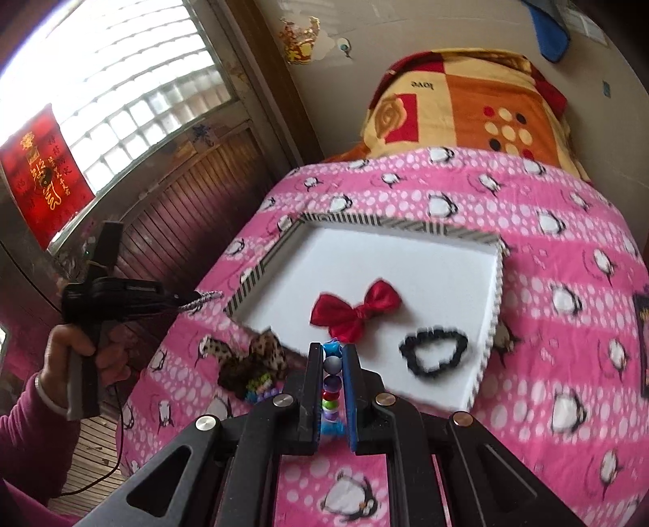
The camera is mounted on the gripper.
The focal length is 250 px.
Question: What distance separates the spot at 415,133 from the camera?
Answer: 452 mm

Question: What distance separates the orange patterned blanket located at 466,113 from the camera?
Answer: 392 mm

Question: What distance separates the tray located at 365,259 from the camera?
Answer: 362 mm

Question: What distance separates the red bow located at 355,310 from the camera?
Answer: 288 mm

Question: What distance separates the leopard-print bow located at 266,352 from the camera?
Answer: 272 mm

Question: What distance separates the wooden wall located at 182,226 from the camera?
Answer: 534 mm

